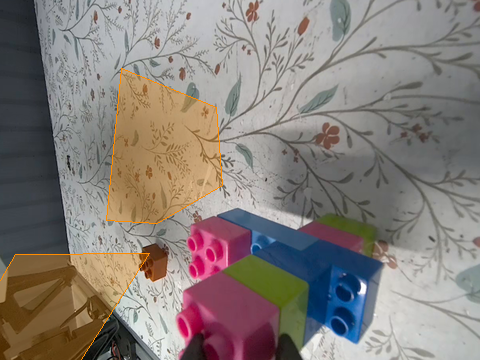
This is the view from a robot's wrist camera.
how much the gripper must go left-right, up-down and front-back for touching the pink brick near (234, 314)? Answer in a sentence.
That's 0.4 centimetres to the left, 1.6 centimetres up and 0.0 centimetres back.
